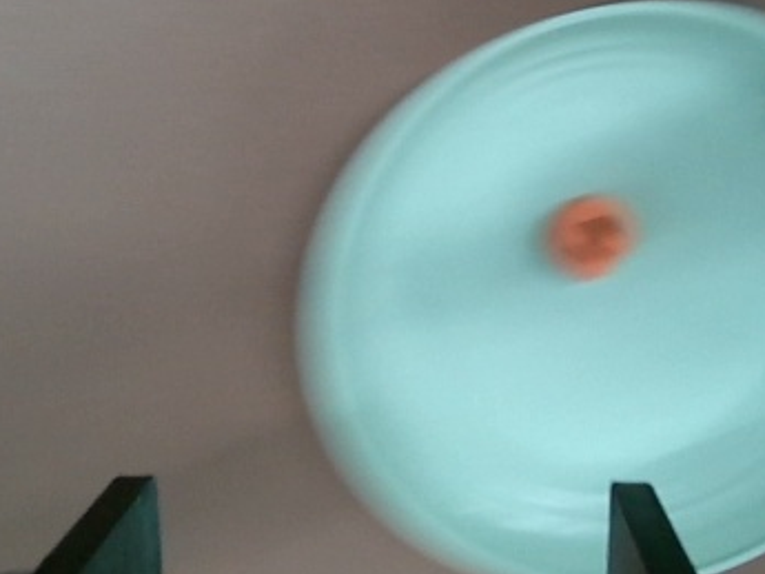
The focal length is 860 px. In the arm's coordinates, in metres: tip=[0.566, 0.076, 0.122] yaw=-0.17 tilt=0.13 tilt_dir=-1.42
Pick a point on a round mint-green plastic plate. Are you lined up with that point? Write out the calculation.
Round mint-green plastic plate: at (748, 364)
Where the gripper would land: (393, 297)
Error right in the image: about 0.121 m
Error up in the image: about -0.032 m
Image right, in the arm's axes = (cos(yaw), sin(yaw)) = (cos(-0.17), sin(-0.17)) = (0.986, -0.169)
Image up, in the arm's axes = (-sin(yaw), cos(yaw)) = (0.169, 0.986)
Move = error right * image right + error up * image up = 0.121 * (0.986, -0.169) + (-0.032) * (0.169, 0.986) = (0.114, -0.052) m
Target = tip + move = (0.566, 0.076) + (0.114, -0.052) = (0.680, 0.024) m
Distance to move = sqrt(0.114^2 + (-0.052)^2) = 0.125 m
Lined up (within 0.02 m)? 0.125 >= 0.02, so no
